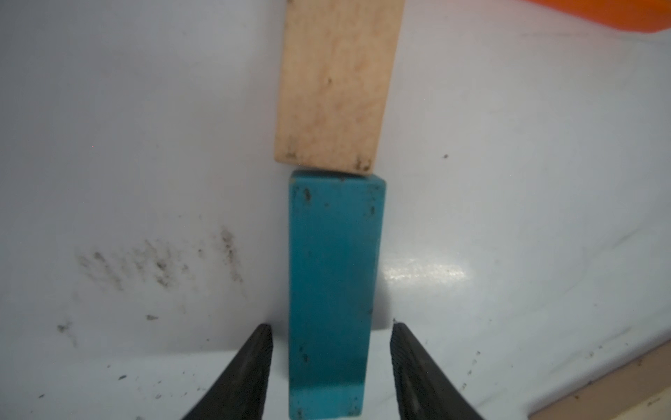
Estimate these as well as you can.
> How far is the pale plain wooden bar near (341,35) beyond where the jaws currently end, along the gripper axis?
That'd be 0.9 centimetres.
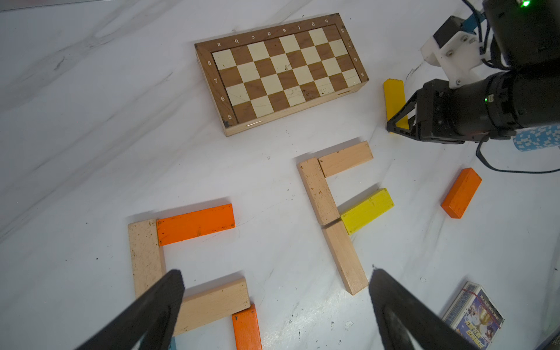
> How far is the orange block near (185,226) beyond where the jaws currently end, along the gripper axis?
That'd be 12.2 centimetres.
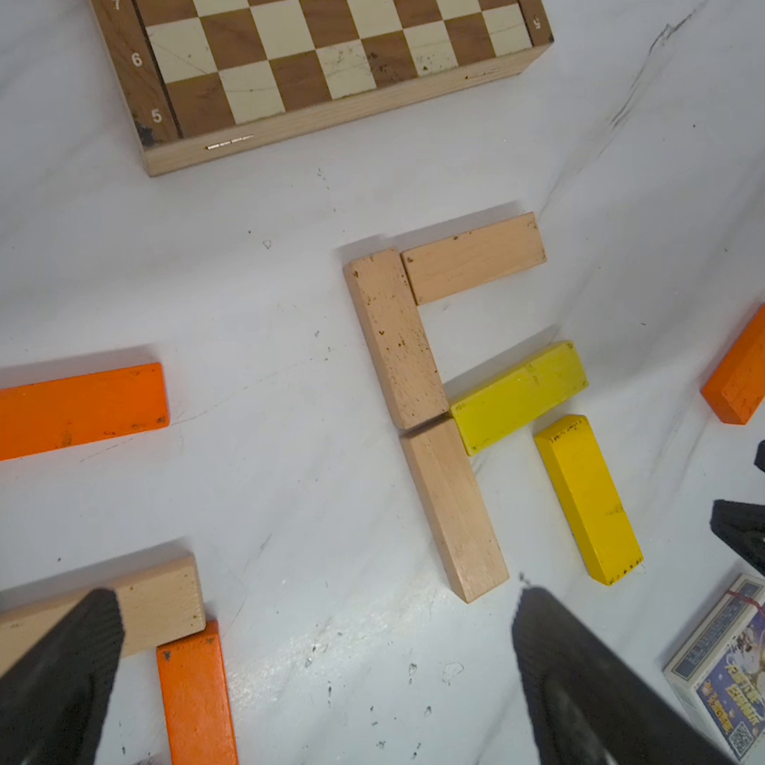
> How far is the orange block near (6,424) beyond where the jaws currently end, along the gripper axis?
That'd be 10.8 centimetres.
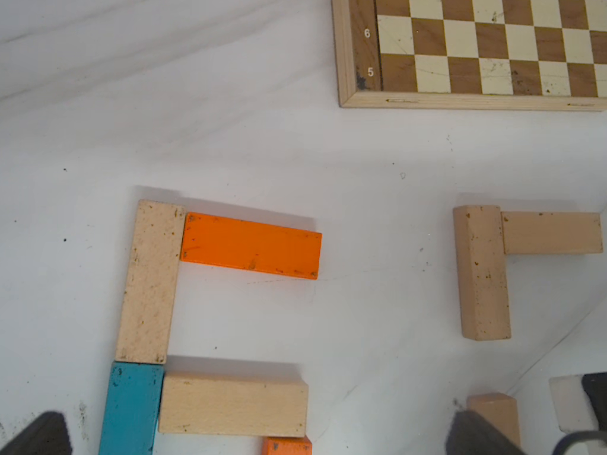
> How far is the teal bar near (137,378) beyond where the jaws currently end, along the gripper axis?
That'd be 10.2 centimetres.
